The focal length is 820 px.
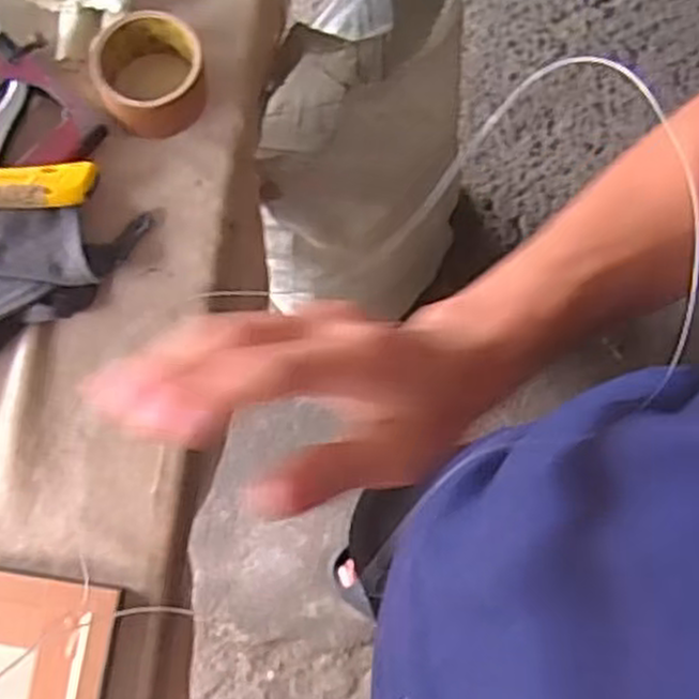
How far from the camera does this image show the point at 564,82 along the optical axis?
162.8 centimetres

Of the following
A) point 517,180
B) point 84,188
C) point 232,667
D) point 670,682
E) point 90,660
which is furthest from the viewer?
point 517,180

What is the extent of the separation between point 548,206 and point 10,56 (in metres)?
1.089

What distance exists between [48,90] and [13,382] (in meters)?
0.245

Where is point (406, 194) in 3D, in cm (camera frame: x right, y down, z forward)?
(5.9, -17.0, 91.0)

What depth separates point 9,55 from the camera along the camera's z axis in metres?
0.661

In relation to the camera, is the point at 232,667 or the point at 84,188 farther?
the point at 232,667

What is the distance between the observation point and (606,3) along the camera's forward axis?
1679mm

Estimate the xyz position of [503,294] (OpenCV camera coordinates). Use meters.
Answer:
(0.065, -0.023, 0.363)

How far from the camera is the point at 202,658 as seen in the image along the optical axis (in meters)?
1.285

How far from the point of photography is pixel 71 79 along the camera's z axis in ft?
2.214

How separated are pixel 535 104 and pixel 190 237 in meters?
1.122

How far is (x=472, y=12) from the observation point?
162.4cm

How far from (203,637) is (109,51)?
37.11 inches

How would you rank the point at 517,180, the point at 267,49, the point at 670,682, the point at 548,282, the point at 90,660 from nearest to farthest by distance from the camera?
1. the point at 670,682
2. the point at 548,282
3. the point at 90,660
4. the point at 267,49
5. the point at 517,180

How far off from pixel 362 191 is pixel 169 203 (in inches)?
10.04

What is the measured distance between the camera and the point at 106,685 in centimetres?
55.5

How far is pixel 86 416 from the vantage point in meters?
0.606

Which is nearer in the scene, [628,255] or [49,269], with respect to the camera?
[628,255]

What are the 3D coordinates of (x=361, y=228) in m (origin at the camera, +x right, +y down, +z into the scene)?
(0.011, -0.141, 0.966)

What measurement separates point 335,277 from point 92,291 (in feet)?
1.838

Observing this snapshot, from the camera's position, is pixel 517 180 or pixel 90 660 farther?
pixel 517 180

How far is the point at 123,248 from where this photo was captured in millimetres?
641
